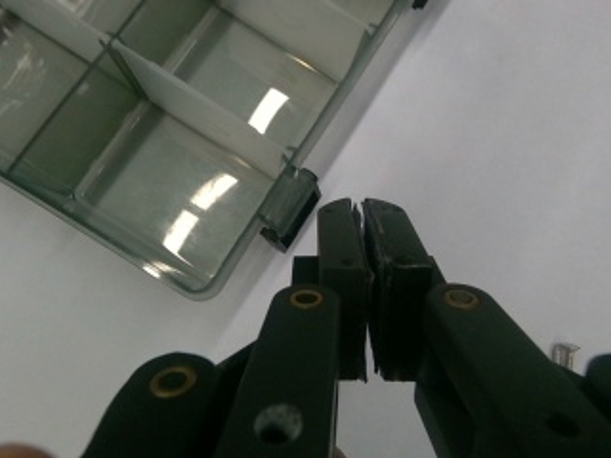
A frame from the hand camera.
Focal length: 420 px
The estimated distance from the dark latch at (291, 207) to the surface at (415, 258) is 6.3 centimetres.
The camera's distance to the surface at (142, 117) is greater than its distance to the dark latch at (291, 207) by 2.6 centimetres.
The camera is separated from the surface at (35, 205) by 15.6 centimetres.
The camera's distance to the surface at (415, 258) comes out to 8.0 centimetres.
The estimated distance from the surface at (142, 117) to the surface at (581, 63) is 19.5 centimetres.
